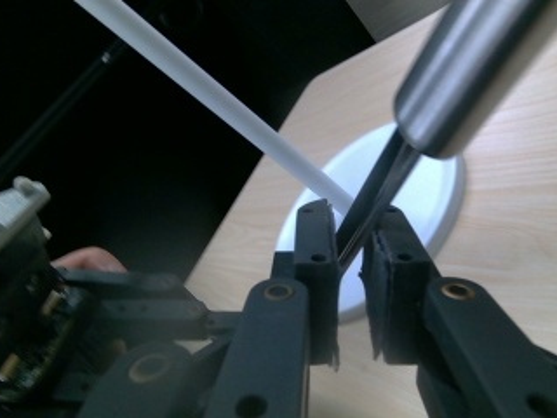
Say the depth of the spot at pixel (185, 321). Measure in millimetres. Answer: About 171 mm.
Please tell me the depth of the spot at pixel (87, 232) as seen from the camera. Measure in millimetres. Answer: About 1155 mm.
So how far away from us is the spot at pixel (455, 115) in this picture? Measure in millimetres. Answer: About 69 mm.
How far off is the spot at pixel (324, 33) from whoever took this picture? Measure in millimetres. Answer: About 1275 mm.
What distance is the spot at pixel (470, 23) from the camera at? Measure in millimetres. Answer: About 75 mm.
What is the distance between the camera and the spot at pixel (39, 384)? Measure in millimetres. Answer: About 150 mm.
